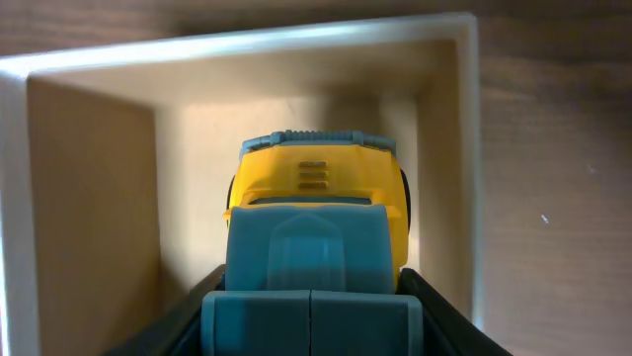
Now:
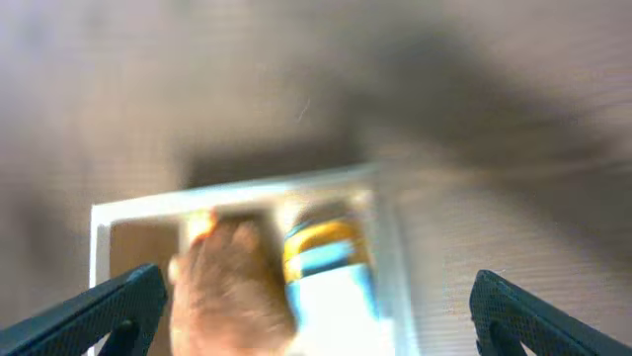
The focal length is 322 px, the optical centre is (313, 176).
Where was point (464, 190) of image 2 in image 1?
[582, 93]
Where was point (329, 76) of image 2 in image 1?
out of view
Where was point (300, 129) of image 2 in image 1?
out of view
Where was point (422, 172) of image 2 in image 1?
[521, 58]
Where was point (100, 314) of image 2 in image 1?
on the gripper
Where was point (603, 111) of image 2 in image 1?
out of view
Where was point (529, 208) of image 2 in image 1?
out of view
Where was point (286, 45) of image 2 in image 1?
out of view
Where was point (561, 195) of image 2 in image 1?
out of view
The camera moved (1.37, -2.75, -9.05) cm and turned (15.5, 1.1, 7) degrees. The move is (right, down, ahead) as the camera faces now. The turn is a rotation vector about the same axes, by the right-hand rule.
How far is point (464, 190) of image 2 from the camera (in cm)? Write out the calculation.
Same point in image 1: (582, 93)
Lens distortion: small
Corrected for the turn = (582, 93) rotated by (-15.5, -1.1, -7) degrees = (554, 153)
Parallax in x = 554 − 464 = 90 px
Pixels from centre = 554 − 313 = 241 px
Depth = (focal length × move right − pixels from centre × move ahead) ÷ parallax = (322 × 1.37 − 241 × (-9.05)) ÷ 90 = (441.14 − (-2181.05)) ÷ 90 = 2622.19 ÷ 90 = 29.1 cm
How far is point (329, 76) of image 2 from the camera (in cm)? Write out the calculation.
Same point in image 1: out of view, so can't triangulate
Estimated depth ≈ 33.0 cm
